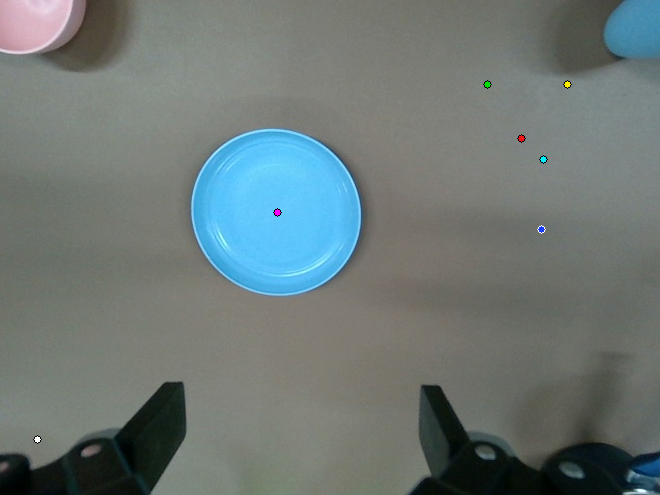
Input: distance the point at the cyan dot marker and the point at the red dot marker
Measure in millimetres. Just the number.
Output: 37
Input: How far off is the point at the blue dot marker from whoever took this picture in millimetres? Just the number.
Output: 484
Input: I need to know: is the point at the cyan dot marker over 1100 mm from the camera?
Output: no
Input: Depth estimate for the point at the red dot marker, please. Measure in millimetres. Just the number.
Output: 455
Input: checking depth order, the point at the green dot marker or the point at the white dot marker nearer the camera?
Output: point at the green dot marker
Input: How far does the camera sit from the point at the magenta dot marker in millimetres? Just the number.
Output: 483
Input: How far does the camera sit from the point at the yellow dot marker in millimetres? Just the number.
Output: 436
